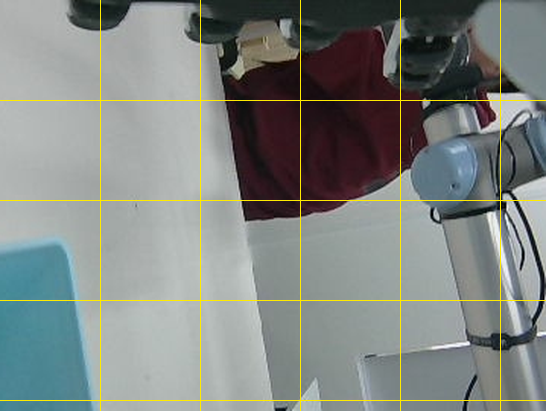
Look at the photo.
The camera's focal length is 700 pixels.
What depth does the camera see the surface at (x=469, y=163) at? about 32.7 inches
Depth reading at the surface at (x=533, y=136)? about 33.2 inches
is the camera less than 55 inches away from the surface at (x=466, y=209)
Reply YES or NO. YES
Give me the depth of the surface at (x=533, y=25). about 5.5 inches
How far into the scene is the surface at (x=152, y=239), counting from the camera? about 32.8 inches
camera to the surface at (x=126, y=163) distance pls about 31.0 inches
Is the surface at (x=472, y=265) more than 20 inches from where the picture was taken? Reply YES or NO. YES
